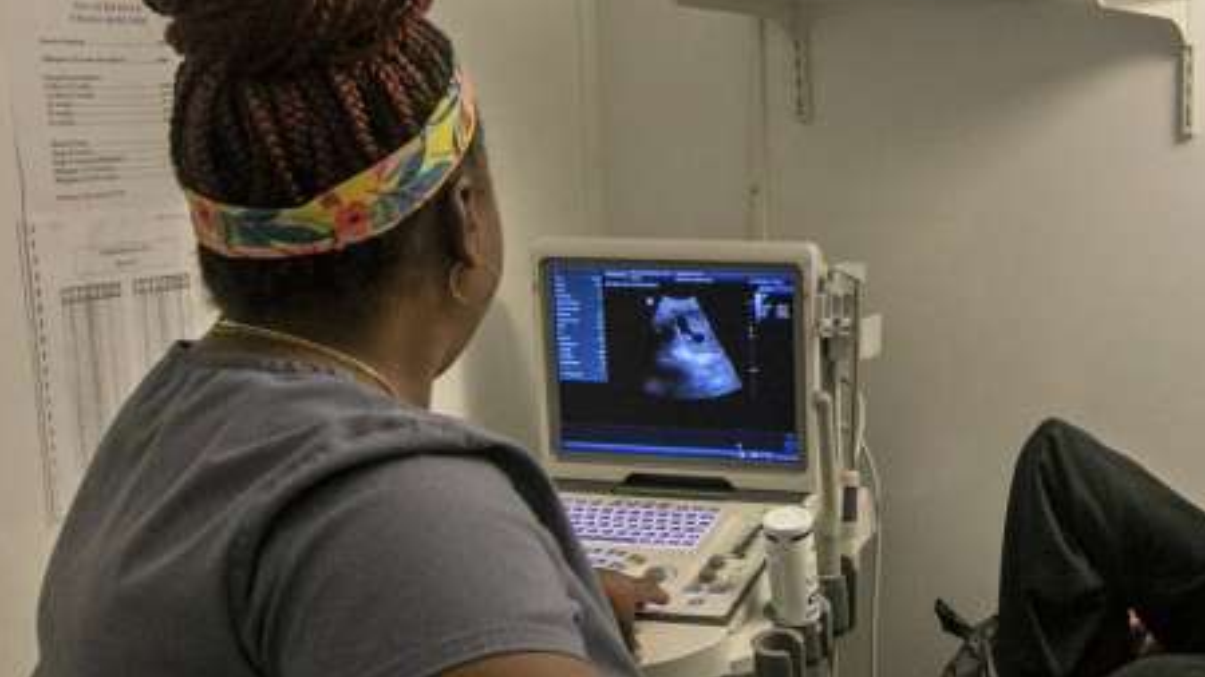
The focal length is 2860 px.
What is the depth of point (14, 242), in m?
2.706
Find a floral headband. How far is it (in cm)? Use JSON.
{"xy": [349, 196], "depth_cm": 190.6}
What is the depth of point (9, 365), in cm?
270.7
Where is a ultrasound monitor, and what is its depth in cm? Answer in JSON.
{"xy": [678, 359], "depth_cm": 333.9}
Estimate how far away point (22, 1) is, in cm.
270.2
